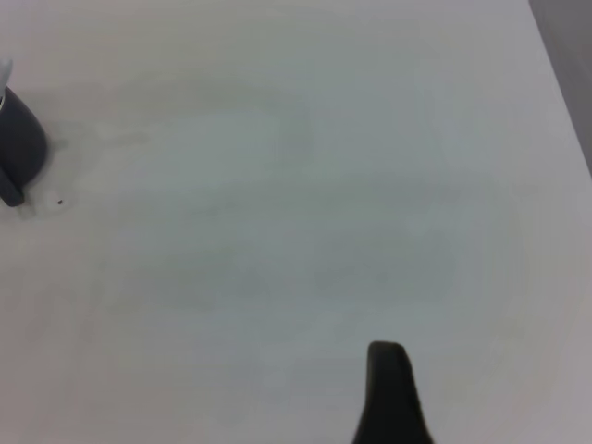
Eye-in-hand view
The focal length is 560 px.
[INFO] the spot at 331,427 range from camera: 0.441 metres
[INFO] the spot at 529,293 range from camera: 0.495 metres
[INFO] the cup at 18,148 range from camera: 0.519 metres
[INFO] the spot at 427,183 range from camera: 0.553 metres
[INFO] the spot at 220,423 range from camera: 0.444 metres
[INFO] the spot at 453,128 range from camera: 0.586 metres
